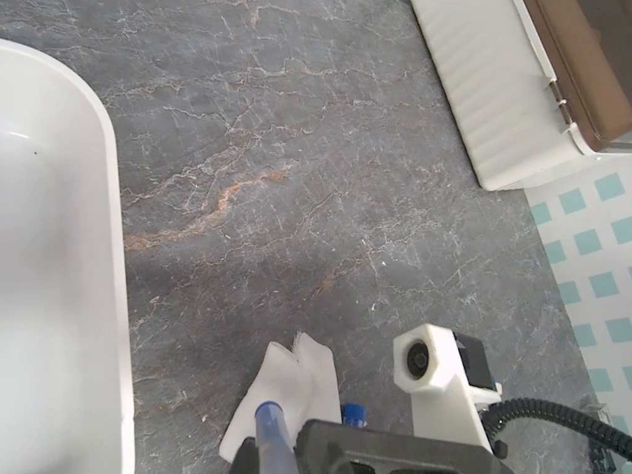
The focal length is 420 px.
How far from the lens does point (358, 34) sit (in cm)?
52.4

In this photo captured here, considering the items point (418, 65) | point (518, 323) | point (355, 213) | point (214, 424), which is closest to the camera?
point (214, 424)

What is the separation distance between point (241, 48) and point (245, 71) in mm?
23

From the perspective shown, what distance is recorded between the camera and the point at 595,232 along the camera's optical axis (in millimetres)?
638

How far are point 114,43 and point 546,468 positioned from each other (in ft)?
1.89

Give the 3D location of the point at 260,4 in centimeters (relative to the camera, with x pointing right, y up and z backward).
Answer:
(-5.9, 22.5, -42.9)

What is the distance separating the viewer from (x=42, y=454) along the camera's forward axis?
0.21 metres

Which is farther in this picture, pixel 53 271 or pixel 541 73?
pixel 541 73

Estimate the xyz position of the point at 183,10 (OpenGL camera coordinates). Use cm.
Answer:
(-11.9, 18.9, -36.4)

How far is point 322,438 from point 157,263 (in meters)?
0.17

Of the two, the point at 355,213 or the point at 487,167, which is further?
the point at 487,167

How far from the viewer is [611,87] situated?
1.549 feet

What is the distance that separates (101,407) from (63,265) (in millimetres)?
87

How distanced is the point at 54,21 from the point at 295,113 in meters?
0.21

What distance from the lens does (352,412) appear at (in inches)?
13.11

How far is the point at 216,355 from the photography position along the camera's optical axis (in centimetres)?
28.9

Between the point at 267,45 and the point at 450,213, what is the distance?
0.28 meters

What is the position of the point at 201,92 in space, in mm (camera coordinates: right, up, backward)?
(-98, 115, -349)

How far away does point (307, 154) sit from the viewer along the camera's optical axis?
15.90 inches

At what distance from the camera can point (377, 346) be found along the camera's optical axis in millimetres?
384

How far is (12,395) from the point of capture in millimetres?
210

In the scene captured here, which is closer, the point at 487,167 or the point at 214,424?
the point at 214,424

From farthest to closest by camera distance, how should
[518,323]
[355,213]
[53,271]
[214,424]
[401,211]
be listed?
1. [518,323]
2. [401,211]
3. [355,213]
4. [214,424]
5. [53,271]
